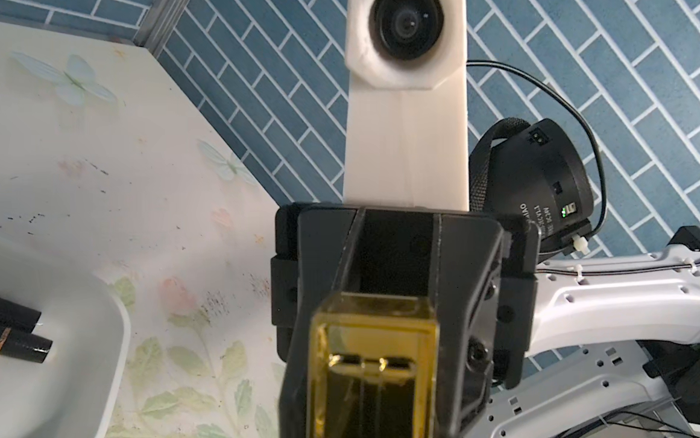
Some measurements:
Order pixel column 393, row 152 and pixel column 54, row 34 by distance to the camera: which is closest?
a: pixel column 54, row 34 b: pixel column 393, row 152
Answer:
b: pixel column 393, row 152
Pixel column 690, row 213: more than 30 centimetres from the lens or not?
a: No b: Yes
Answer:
b: Yes
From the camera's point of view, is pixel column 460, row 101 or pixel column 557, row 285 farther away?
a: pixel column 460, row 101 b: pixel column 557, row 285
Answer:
b: pixel column 557, row 285
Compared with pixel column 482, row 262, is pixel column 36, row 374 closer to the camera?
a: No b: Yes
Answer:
a: No
